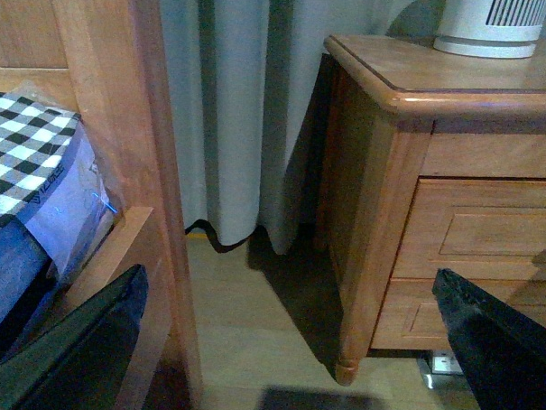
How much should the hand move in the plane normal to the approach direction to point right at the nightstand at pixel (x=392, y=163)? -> 12.8 cm right, 7.7 cm down
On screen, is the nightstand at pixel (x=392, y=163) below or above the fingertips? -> Above
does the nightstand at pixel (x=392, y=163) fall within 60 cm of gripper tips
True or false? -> True
